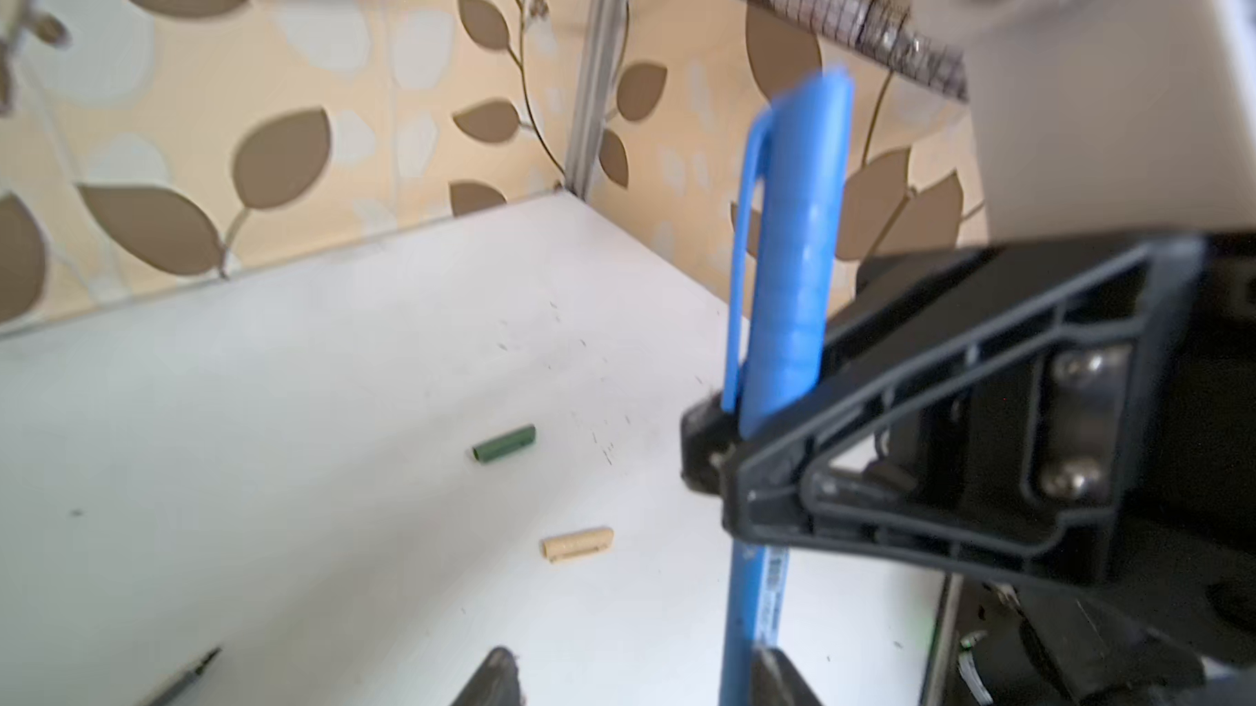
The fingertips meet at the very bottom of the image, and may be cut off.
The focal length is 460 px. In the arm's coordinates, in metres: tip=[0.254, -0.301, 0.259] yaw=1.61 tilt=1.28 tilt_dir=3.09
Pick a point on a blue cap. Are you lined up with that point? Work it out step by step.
Blue cap: pixel (802, 214)
Where the gripper would land, going straight down: below the image
Offset right in the image ≈ 0.008 m
Offset up in the image ≈ 0.044 m
Image right, in the arm's axes = (cos(yaw), sin(yaw)) = (cos(1.61), sin(1.61)) = (-0.039, 0.999)
Image up, in the arm's axes = (-sin(yaw), cos(yaw)) = (-0.999, -0.039)
Move = offset right × image right + offset up × image up = 0.008 × (-0.039, 0.999) + 0.044 × (-0.999, -0.039) = (-0.044, 0.006) m
Target = tip + move = (0.254, -0.301) + (-0.044, 0.006) = (0.210, -0.295) m
Distance to move = √((-0.044)² + 0.006²) = 0.044 m
Lined up (within 0.02 m)? 0.044 ≥ 0.02, so no
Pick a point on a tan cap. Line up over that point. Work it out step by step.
Tan cap: pixel (576, 545)
Where the gripper would land, going straight down: below the image
Offset right in the image ≈ 0.016 m
Offset up in the image ≈ 0.165 m
Image right, in the arm's axes = (cos(yaw), sin(yaw)) = (cos(1.61), sin(1.61)) = (-0.039, 0.999)
Image up, in the arm's axes = (-sin(yaw), cos(yaw)) = (-0.999, -0.039)
Move = offset right × image right + offset up × image up = 0.016 × (-0.039, 0.999) + 0.165 × (-0.999, -0.039) = (-0.165, 0.010) m
Target = tip + move = (0.254, -0.301) + (-0.165, 0.010) = (0.089, -0.291) m
Distance to move = √((-0.165)² + 0.010²) = 0.165 m
Already lined up (within 0.02 m)? 0.165 ≥ 0.02, so no
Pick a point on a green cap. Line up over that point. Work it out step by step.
Green cap: pixel (504, 444)
Where the gripper would land, going straight down: below the image
Offset right in the image ≈ -0.056 m
Offset up in the image ≈ 0.242 m
Image right, in the arm's axes = (cos(yaw), sin(yaw)) = (cos(1.61), sin(1.61)) = (-0.039, 0.999)
Image up, in the arm's axes = (-sin(yaw), cos(yaw)) = (-0.999, -0.039)
Move = offset right × image right + offset up × image up = -0.056 × (-0.039, 0.999) + 0.242 × (-0.999, -0.039) = (-0.240, -0.065) m
Target = tip + move = (0.254, -0.301) + (-0.240, -0.065) = (0.014, -0.366) m
Distance to move = √((-0.240)² + (-0.065)²) = 0.249 m
Already lined up (within 0.02 m)? 0.249 ≥ 0.02, so no
